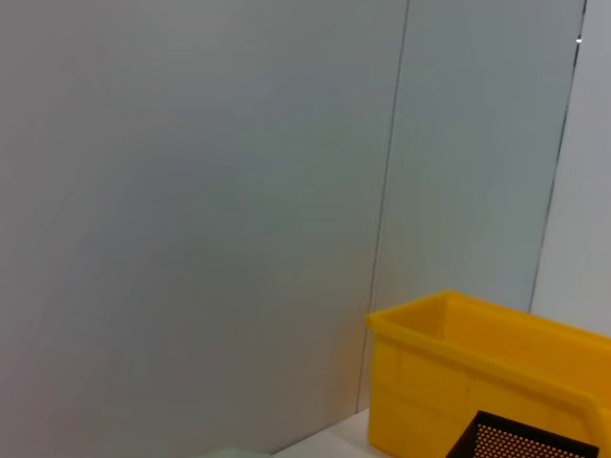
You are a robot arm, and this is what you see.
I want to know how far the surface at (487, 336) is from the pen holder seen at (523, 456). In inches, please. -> ~8.4 inches.
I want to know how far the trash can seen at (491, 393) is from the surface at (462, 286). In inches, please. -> ~10.9 inches.
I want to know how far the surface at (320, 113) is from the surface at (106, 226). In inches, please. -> ~7.7 inches.
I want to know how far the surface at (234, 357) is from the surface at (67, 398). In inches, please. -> ~5.3 inches.
